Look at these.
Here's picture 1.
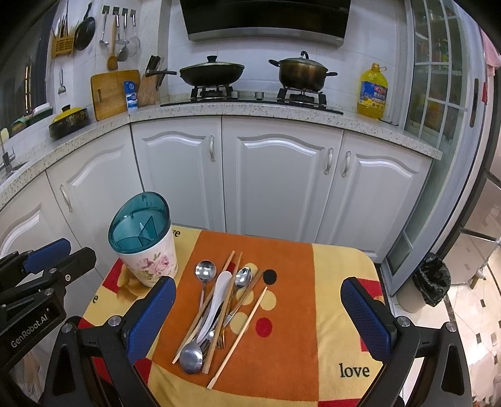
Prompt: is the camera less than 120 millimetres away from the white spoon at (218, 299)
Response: no

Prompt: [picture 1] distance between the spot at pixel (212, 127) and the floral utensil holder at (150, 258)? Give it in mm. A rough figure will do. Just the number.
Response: 571

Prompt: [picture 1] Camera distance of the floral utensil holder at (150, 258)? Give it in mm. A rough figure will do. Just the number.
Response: 277

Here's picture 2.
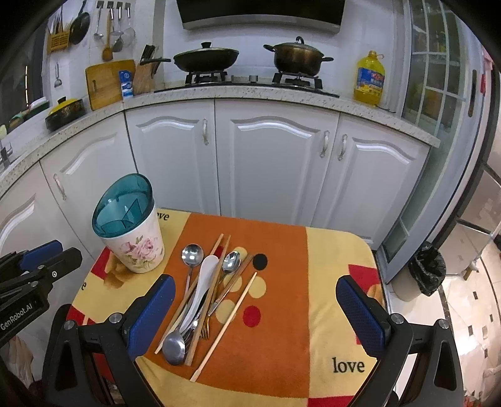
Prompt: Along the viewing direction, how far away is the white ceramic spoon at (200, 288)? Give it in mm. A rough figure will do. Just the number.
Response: 278

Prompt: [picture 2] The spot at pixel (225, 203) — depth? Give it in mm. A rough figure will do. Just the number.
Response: 907

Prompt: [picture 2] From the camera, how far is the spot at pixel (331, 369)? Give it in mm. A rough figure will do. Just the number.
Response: 201

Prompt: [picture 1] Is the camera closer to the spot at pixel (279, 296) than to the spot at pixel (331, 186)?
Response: yes

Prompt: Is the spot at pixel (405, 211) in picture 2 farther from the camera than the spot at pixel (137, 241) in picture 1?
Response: yes

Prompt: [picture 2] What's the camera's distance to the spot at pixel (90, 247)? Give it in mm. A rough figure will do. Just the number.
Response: 596

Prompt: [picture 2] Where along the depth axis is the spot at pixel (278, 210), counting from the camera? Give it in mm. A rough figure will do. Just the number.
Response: 880

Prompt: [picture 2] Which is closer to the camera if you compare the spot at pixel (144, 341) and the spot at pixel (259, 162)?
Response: spot at pixel (144, 341)

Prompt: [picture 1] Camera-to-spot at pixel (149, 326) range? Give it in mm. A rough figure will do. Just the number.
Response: 72

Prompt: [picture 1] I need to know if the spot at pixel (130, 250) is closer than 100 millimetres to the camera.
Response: no

